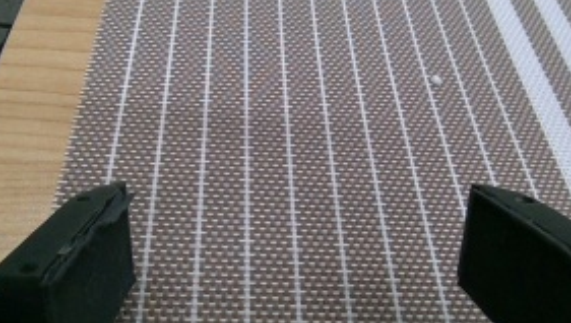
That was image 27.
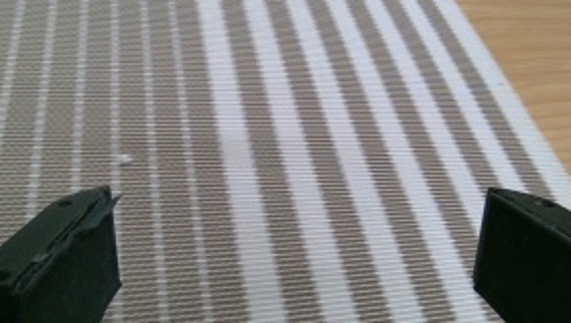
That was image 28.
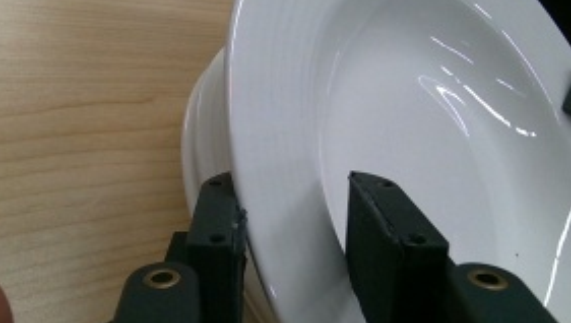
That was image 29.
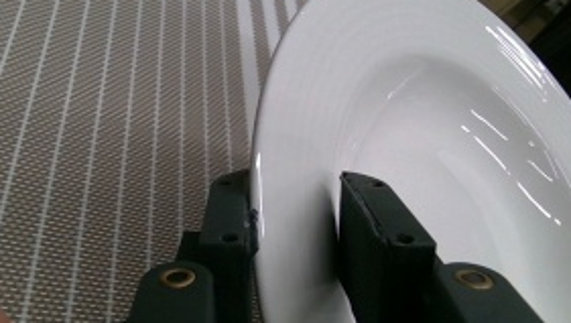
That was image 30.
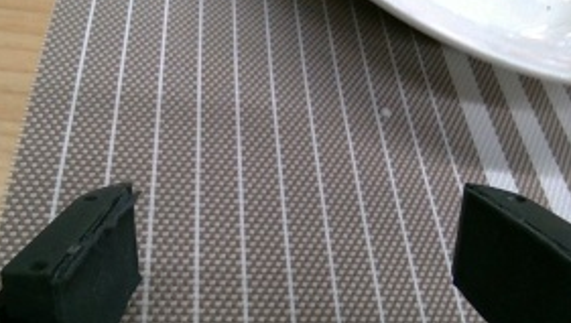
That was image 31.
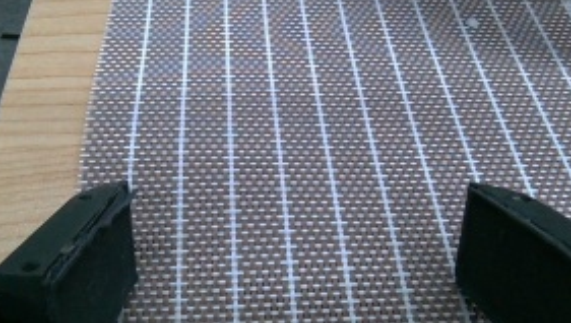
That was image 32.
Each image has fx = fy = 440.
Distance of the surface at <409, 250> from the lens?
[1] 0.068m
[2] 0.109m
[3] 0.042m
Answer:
[2] 0.109m
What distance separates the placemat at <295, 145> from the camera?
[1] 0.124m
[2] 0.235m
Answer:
[1] 0.124m
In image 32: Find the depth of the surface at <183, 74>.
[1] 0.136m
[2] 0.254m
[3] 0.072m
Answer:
[1] 0.136m
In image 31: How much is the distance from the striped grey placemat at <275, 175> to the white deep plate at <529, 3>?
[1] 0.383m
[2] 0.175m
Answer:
[2] 0.175m
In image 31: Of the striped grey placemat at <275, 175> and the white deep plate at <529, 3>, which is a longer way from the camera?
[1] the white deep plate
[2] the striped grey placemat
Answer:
[1] the white deep plate
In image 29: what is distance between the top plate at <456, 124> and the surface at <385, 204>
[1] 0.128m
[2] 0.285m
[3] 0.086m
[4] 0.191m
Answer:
[1] 0.128m
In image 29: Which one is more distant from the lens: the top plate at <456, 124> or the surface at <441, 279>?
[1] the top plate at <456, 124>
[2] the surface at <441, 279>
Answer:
[1] the top plate at <456, 124>
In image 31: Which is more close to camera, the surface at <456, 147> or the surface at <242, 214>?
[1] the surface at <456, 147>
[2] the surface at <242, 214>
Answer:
[2] the surface at <242, 214>
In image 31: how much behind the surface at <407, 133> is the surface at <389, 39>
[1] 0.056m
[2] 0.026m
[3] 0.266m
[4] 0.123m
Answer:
[2] 0.026m
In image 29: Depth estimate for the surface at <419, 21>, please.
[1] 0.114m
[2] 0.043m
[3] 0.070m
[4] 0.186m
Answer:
[4] 0.186m
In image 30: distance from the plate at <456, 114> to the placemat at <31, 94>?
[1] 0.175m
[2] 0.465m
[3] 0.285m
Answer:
[1] 0.175m
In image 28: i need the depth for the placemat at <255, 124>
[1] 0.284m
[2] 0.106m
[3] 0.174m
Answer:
[3] 0.174m
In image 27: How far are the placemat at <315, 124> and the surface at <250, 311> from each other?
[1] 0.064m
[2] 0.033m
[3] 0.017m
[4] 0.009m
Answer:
[1] 0.064m
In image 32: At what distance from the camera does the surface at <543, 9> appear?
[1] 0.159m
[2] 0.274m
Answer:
[1] 0.159m
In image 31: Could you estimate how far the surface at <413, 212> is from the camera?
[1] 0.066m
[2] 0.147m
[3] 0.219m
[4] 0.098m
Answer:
[2] 0.147m
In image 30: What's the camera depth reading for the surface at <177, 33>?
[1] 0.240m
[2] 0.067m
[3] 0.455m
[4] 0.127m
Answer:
[1] 0.240m
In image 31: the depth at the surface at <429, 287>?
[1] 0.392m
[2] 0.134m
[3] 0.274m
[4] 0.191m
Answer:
[2] 0.134m
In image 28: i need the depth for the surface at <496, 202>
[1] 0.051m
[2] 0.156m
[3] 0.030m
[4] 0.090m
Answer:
[4] 0.090m
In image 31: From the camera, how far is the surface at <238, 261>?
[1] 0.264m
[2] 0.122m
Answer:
[2] 0.122m
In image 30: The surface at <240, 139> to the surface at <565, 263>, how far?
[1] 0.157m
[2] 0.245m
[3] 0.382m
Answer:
[1] 0.157m
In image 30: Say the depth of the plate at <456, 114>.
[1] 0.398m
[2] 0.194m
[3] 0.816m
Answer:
[2] 0.194m
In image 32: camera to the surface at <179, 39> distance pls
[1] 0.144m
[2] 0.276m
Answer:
[1] 0.144m
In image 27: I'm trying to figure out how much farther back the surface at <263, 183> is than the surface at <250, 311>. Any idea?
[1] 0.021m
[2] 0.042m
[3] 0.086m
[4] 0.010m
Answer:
[1] 0.021m
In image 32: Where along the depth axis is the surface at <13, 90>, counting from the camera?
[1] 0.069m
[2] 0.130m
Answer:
[2] 0.130m
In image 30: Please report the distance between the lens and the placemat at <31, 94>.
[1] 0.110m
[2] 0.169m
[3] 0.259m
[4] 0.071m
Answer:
[2] 0.169m
